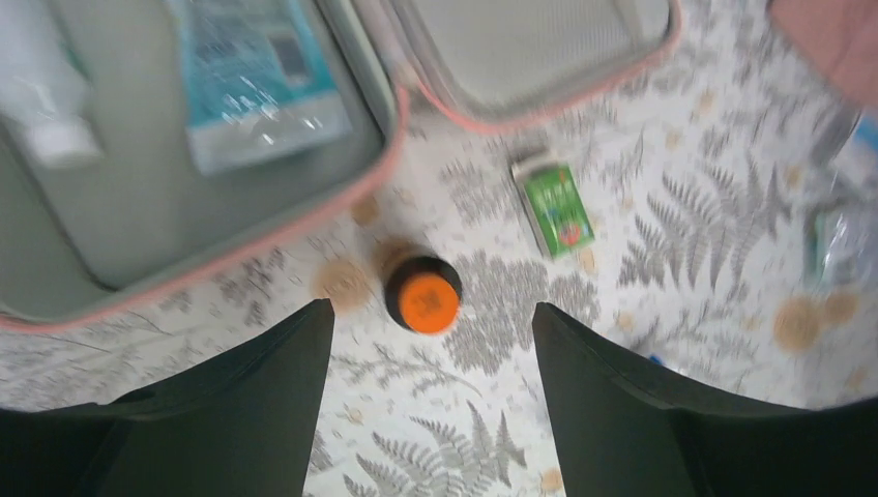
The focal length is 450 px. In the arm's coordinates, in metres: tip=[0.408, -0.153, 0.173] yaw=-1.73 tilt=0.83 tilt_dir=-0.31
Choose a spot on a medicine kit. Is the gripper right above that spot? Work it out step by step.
Medicine kit: pixel (126, 227)
Spot straight below the gripper: (415, 284)
Error right in the picture ≈ -0.173 m
Error up in the picture ≈ 0.028 m
Picture right, in the arm's axes = (cos(yaw), sin(yaw)) = (cos(-1.73), sin(-1.73)) = (-0.159, -0.987)
Picture up, in the arm's axes = (-sin(yaw), cos(yaw)) = (0.987, -0.159)
Move = error right × picture right + error up × picture up = -0.173 × (-0.159, -0.987) + 0.028 × (0.987, -0.159) = (0.055, 0.166) m
Target = tip + move = (0.408, -0.153) + (0.055, 0.166) = (0.463, 0.013) m
Distance to move = √(0.055² + 0.166²) = 0.175 m
Lined up (within 0.02 m)? 0.175 ≥ 0.02, so no
